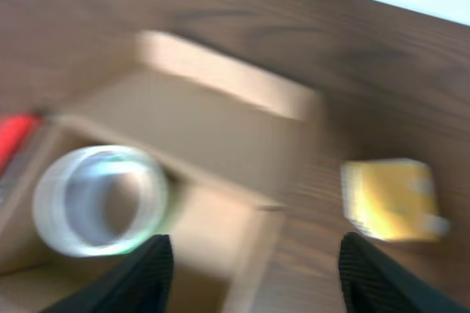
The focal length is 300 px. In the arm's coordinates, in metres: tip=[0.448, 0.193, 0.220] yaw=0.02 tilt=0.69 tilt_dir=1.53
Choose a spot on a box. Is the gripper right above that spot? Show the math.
Box: at (221, 118)
Where the gripper would land: (244, 235)
Offset right in the image ≈ -0.025 m
Offset up in the image ≈ 0.111 m
Image right, in the arm's axes = (cos(yaw), sin(yaw)) = (cos(0.02), sin(0.02)) = (1.000, 0.020)
Image up, in the arm's axes = (-sin(yaw), cos(yaw)) = (-0.020, 1.000)
Move = offset right * image right + offset up * image up = -0.025 * (1.000, 0.020) + 0.111 * (-0.020, 1.000) = (-0.027, 0.111) m
Target = tip + move = (0.448, 0.193) + (-0.027, 0.111) = (0.421, 0.304) m
Distance to move = sqrt((-0.027)^2 + 0.111^2) = 0.114 m
Lined up (within 0.02 m)? 0.114 >= 0.02, so no
